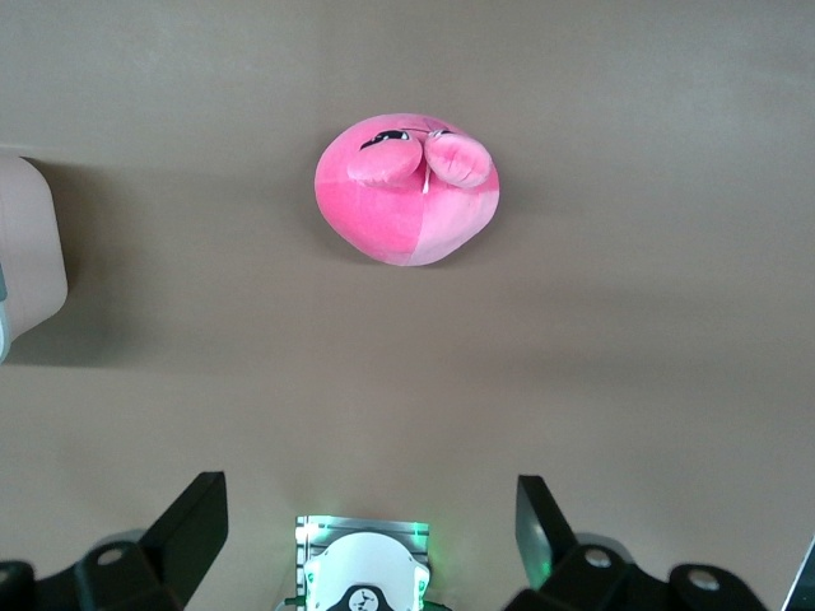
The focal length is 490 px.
### Test item: indicate whether the toy is located left or right of the gripper. Reply in plain English.
Confirmed: right.

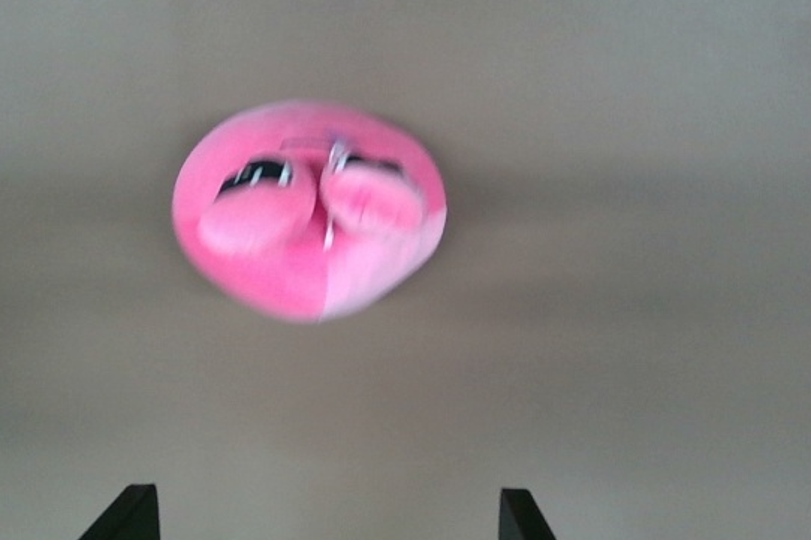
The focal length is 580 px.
### Test item: indicate whether the toy at pixel (313, 216) is located left or right of the gripper. Reply in plain English.
Confirmed: left.

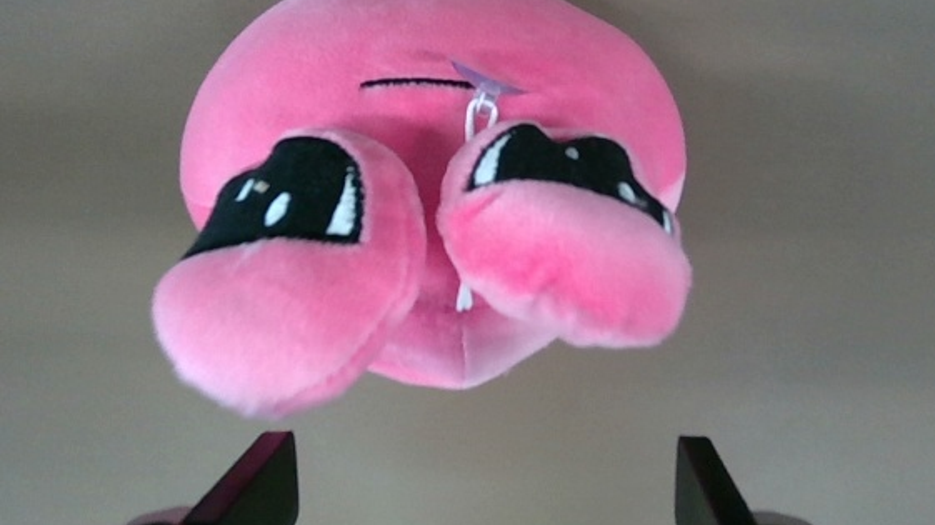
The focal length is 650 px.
### Test item: indicate whether the toy is located left or right of the gripper. Reply in plain English.
Confirmed: left.

